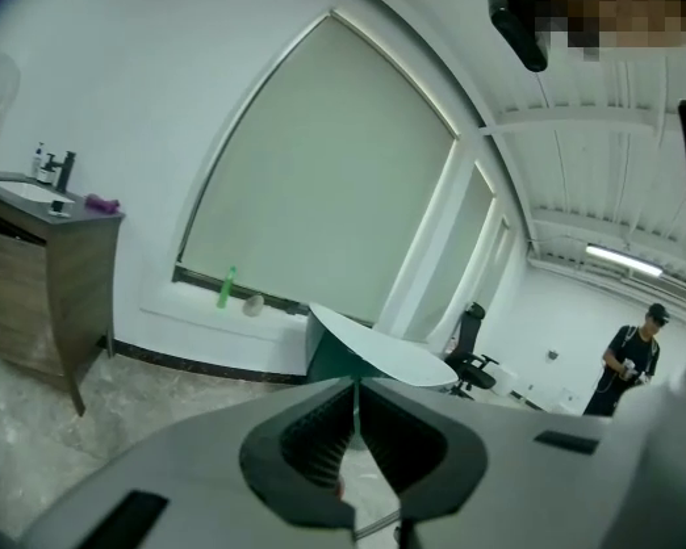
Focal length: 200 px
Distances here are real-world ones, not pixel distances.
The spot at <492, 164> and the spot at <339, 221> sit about 1.99 m from each other.
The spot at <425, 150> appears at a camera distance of 1.50 m.
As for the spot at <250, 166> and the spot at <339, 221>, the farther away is the spot at <339, 221>.
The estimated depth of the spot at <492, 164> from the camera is 1.77 m.
